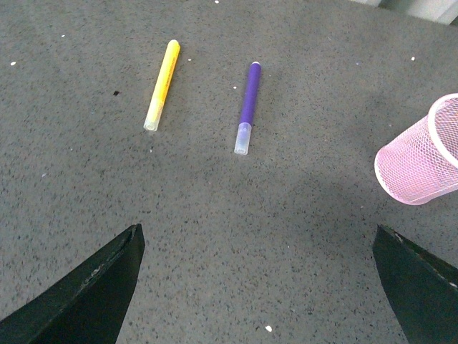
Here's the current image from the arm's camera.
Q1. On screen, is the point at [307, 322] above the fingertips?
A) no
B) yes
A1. A)

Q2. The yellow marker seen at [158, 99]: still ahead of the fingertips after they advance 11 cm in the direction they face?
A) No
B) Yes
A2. B)

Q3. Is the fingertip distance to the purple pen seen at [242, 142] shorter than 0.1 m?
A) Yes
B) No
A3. B)

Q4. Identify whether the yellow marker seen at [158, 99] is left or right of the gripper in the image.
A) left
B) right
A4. A)

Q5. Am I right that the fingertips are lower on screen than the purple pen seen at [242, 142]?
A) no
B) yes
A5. B)

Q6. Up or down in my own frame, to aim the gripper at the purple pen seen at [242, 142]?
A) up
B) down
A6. B)

